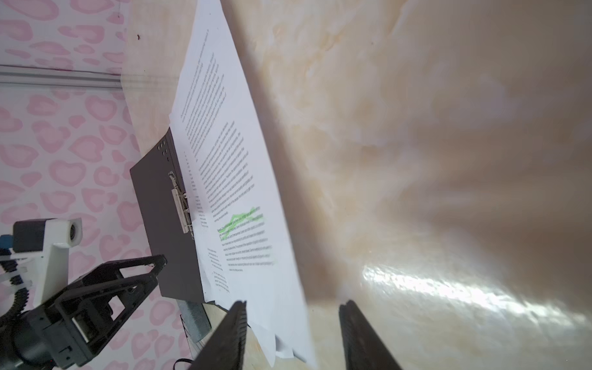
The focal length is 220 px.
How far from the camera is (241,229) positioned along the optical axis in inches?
9.76

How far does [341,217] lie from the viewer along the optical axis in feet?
0.47

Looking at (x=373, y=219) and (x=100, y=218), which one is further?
(x=100, y=218)

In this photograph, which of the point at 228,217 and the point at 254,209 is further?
the point at 228,217

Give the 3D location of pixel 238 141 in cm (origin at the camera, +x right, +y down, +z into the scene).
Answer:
(-5.6, -4.0, 21.2)

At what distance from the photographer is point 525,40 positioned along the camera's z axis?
0.07 m

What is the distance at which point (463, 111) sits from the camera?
89 millimetres

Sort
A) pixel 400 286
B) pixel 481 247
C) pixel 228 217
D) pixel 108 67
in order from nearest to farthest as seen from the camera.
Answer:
pixel 481 247, pixel 400 286, pixel 228 217, pixel 108 67

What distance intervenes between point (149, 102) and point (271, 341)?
46.6cm

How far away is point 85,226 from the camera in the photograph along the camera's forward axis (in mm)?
602

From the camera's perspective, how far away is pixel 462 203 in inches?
3.75

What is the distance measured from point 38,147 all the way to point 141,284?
61.0cm

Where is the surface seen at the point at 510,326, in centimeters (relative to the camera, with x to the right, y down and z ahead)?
(9.0, 5.6, 9.2)

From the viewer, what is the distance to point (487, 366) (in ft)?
0.33

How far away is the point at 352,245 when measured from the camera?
0.14 metres

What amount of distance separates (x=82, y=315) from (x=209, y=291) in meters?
0.20

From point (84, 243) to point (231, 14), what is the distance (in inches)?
29.16

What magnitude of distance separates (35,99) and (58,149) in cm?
12.4

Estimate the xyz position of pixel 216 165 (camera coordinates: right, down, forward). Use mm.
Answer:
(-94, -22, 259)

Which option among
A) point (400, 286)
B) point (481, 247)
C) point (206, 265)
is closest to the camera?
point (481, 247)

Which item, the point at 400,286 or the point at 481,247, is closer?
the point at 481,247

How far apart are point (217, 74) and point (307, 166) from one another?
0.14 metres

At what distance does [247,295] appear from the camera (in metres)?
0.28
